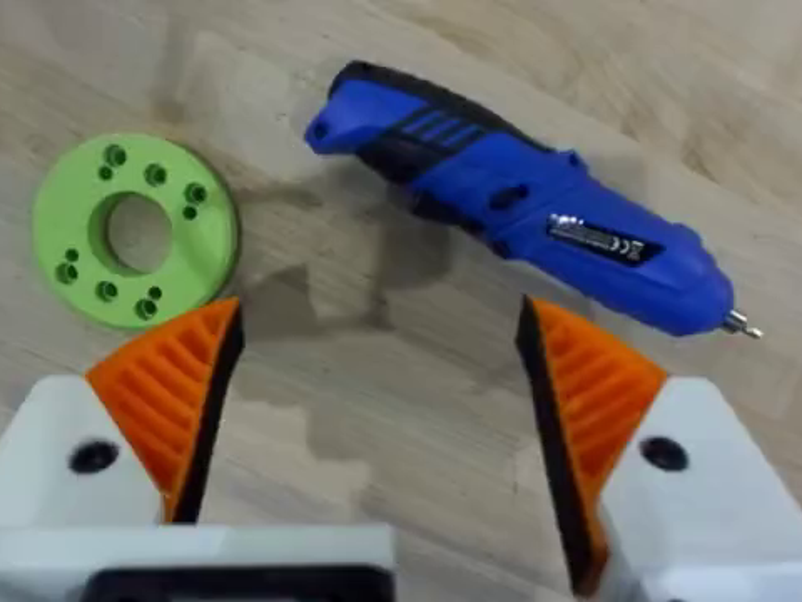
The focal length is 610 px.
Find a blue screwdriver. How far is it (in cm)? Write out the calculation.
Position in the image: (527, 174)
Edge pixels: (327, 99), (733, 302)
Size in the image = sqrt((733 - 327)^2 + (302 - 99)^2) = 454 px
Physical size ≈ 18.8 cm
Distance from the camera = focal length * physical size / size in the image = 610 * 18.8 / 454 = 25.3 cm
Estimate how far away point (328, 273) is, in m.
0.289
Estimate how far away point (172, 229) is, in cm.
26.5
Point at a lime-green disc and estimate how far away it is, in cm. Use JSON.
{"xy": [136, 229], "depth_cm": 27.9}
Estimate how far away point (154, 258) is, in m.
0.281
